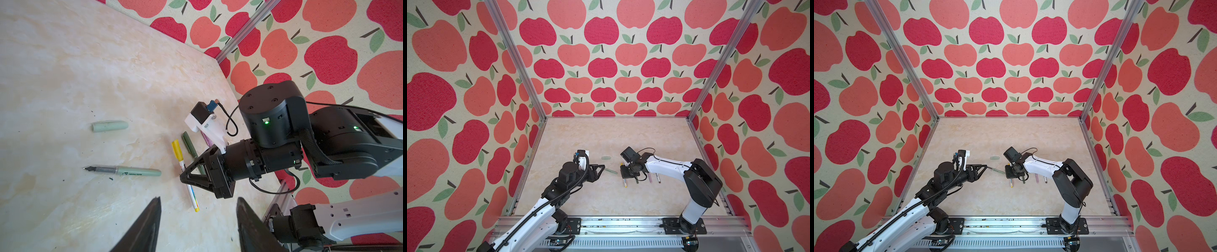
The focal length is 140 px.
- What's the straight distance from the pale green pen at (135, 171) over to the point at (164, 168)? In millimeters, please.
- 65 millimeters
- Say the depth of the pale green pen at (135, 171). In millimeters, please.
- 248 millimeters
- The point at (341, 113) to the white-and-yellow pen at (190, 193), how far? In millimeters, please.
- 277 millimeters
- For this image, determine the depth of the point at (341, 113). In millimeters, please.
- 193 millimeters
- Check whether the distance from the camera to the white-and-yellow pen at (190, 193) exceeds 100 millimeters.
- yes
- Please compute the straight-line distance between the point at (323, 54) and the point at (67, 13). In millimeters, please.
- 849 millimeters
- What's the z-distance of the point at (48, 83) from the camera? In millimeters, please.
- 231 millimeters
